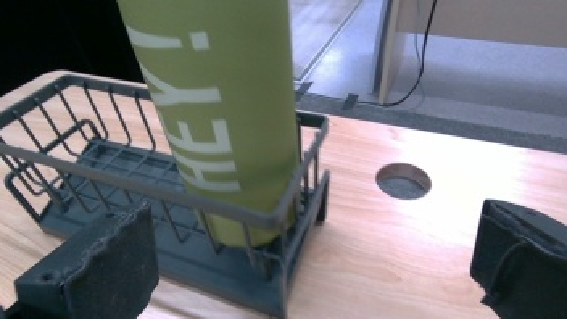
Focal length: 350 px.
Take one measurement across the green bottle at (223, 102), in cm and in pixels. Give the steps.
Actual span ≈ 6.2 cm
Endpoints: (157, 108), (292, 97)
Span in pixels = √((292 - 157)² + (108 - 97)²) = 135 px
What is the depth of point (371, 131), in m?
0.381
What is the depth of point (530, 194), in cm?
30.0
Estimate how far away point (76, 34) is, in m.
1.154
